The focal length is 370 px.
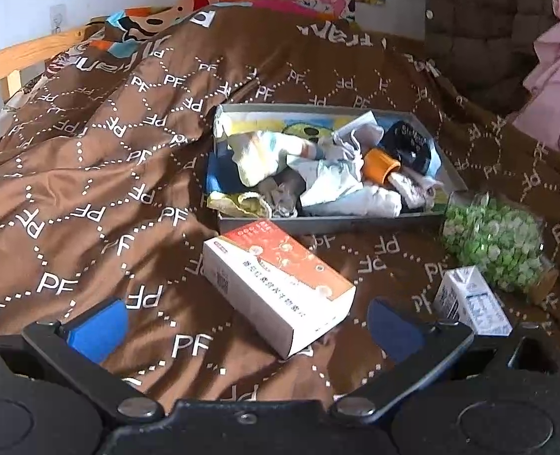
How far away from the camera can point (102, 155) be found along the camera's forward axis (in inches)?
16.27

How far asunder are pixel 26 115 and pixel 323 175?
1.613ft

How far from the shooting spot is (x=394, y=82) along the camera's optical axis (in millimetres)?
688

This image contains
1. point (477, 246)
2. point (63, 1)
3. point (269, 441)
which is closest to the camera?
point (269, 441)

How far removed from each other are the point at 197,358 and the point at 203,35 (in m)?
0.632

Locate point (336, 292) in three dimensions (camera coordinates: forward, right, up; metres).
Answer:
(0.322, 0.050, -0.057)

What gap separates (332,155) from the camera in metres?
0.471

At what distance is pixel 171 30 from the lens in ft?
2.205

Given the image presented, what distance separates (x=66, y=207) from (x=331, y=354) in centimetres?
30.5

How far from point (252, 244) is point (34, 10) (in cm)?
128.6

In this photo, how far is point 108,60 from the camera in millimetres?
748

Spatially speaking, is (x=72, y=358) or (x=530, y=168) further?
(x=530, y=168)

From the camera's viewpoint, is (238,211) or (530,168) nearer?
(238,211)

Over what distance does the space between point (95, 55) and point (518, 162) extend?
91.8cm

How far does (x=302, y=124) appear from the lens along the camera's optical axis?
62.0 centimetres

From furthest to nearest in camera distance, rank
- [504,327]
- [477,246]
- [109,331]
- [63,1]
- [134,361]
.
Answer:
1. [63,1]
2. [477,246]
3. [504,327]
4. [134,361]
5. [109,331]

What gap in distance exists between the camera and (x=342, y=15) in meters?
1.044

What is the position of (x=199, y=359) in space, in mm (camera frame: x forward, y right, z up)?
(281, -62, -106)

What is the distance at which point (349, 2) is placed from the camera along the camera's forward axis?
1.024 meters

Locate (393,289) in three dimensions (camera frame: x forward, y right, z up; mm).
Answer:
(376, 120, -66)

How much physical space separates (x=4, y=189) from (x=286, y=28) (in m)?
0.639

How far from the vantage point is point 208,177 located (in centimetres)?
45.2

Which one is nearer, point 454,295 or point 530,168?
point 454,295
